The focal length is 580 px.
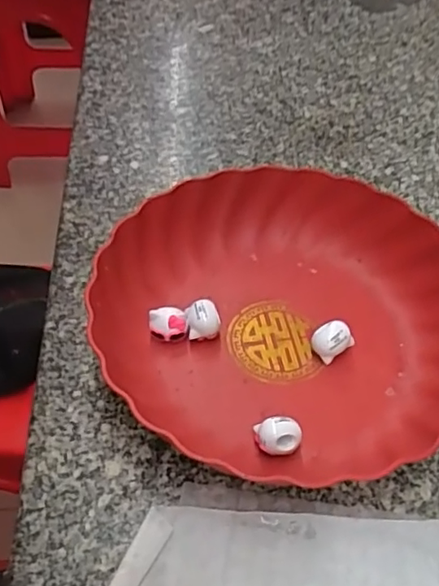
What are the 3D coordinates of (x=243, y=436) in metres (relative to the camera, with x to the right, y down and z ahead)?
(0.014, 0.089, 0.342)

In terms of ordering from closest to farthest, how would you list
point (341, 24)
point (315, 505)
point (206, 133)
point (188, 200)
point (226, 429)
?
point (315, 505) → point (226, 429) → point (188, 200) → point (206, 133) → point (341, 24)

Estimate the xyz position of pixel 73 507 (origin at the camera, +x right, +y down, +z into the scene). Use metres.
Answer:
(-0.083, 0.124, 0.313)

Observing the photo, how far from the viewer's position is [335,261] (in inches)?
17.72

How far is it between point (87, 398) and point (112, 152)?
0.849ft

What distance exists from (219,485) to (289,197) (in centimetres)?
22.6

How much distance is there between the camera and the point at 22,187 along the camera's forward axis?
1.87 m

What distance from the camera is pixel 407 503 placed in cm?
32.4

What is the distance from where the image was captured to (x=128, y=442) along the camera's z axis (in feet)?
1.12

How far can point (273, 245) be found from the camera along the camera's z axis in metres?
0.46

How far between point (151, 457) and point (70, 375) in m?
0.08

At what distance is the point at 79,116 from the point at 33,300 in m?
0.20

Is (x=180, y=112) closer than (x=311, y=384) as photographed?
No

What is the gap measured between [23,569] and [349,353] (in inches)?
9.52

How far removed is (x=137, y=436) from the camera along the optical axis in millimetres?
346

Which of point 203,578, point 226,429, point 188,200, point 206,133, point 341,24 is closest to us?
point 203,578

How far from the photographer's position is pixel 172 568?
0.29m

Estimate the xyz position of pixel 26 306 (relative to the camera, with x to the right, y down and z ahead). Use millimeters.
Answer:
(-219, 20, 660)

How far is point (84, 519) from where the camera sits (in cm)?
30.8

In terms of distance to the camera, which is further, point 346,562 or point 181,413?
point 181,413

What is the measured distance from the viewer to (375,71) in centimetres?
65.4

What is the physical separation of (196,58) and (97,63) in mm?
101
